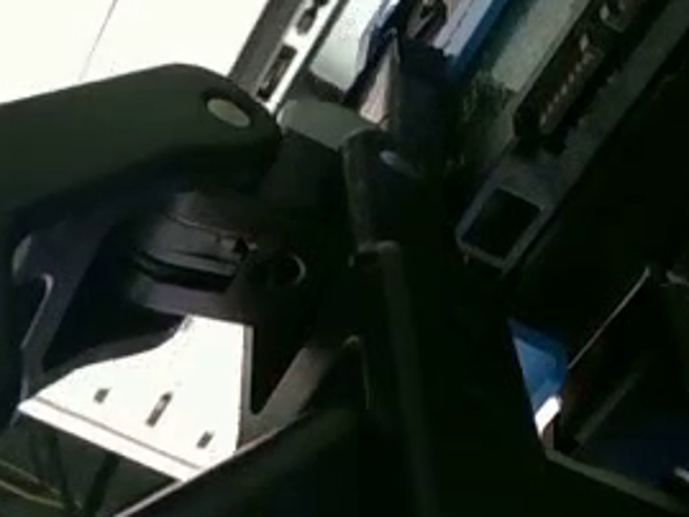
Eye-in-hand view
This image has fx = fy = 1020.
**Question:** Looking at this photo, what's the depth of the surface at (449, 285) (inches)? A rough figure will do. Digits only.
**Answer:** 4

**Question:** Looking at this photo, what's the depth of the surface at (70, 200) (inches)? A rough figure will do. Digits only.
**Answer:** 4

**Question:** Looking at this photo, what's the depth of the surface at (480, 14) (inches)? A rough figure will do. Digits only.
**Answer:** 6

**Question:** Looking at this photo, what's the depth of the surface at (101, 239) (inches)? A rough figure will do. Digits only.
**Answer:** 4

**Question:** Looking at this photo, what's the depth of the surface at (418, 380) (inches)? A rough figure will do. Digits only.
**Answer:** 3

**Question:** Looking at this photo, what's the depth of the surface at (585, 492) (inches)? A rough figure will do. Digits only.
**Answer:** 4

